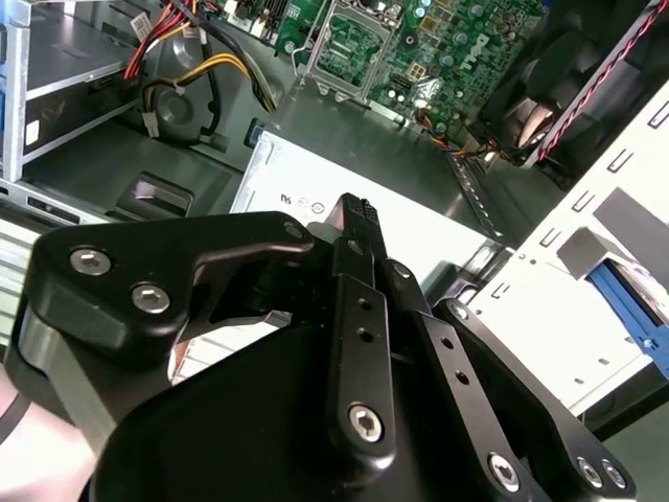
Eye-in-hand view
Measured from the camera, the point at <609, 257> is 0.355m away.
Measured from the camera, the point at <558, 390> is 0.515m away.
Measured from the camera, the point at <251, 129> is 0.345m away.
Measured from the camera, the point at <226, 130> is 0.347m away.
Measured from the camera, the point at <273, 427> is 0.065m away.
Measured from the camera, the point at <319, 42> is 0.284m away.
